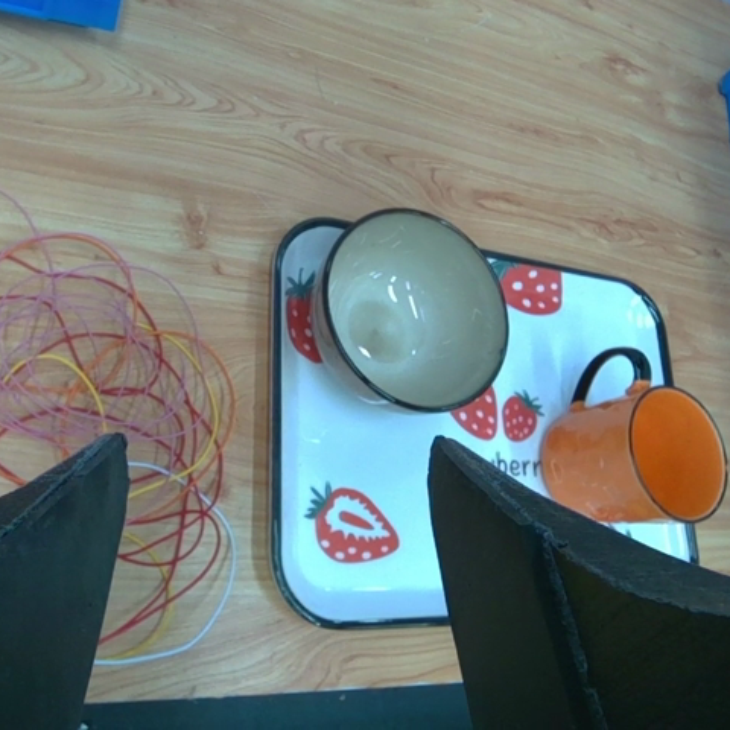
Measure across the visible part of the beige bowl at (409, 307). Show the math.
Physical size ≈ 12.3 cm
Edges: (394, 402), (432, 216)
Size in the image = √((432 − 394)² + (402 − 216)²) = 190 px
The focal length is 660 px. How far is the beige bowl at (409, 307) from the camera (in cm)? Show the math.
Distance from the camera = focal length × physical size / size in the image = 660 × 12.3 / 190 = 42.7 cm
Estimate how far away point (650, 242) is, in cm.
60.2
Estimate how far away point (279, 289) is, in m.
0.425
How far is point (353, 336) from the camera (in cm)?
43.7
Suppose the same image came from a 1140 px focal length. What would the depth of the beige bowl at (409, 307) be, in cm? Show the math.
Distance from the camera = focal length × physical size / size in the image = 1140 × 12.3 / 190 = 73.8 cm
